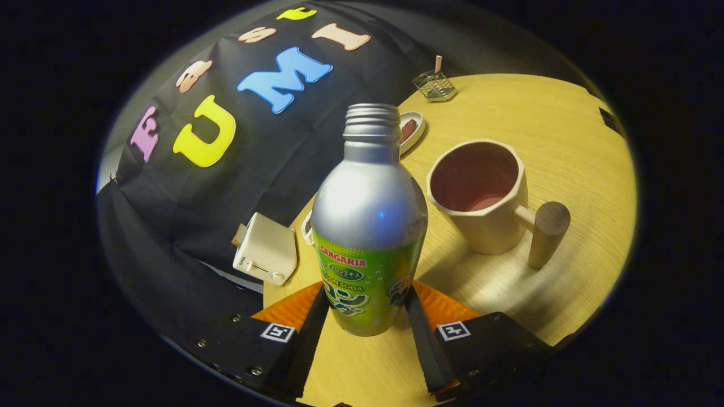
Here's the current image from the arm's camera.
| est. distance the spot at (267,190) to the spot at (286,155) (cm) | 17 |
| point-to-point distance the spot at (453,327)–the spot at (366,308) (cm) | 6 |
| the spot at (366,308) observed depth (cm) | 11 |
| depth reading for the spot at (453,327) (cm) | 7 |
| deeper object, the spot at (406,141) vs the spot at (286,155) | spot at (286,155) |
